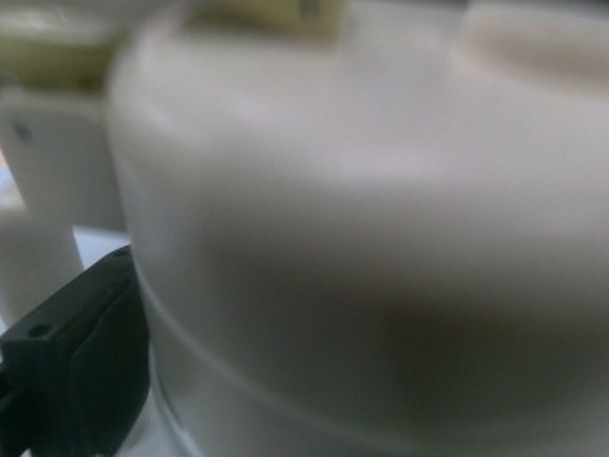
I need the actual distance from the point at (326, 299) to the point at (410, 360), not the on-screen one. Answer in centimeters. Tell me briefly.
My estimate is 1.0 centimeters.

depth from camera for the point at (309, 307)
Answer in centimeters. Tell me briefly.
About 3.8 centimeters.

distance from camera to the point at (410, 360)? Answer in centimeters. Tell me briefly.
The depth is 3.8 centimeters.

